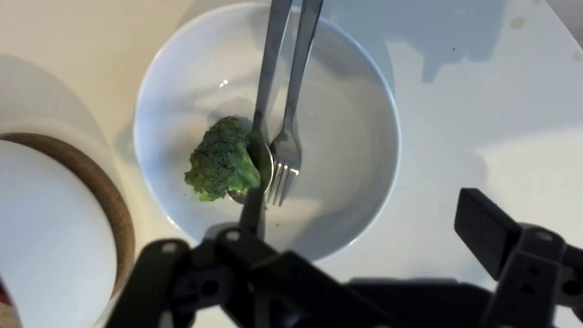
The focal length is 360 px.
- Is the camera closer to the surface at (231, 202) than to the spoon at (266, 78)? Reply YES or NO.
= NO
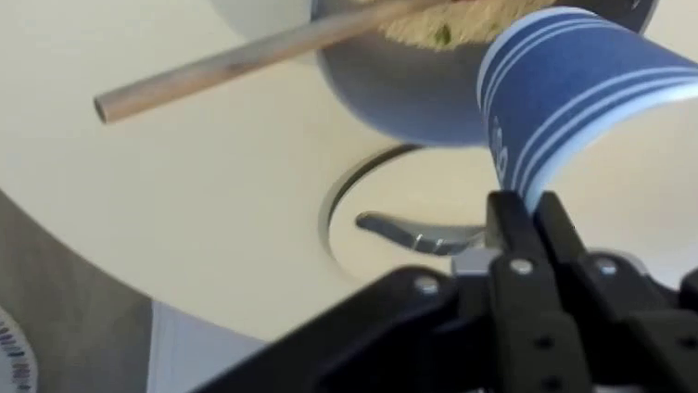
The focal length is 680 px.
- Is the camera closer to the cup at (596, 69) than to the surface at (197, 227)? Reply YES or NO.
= YES
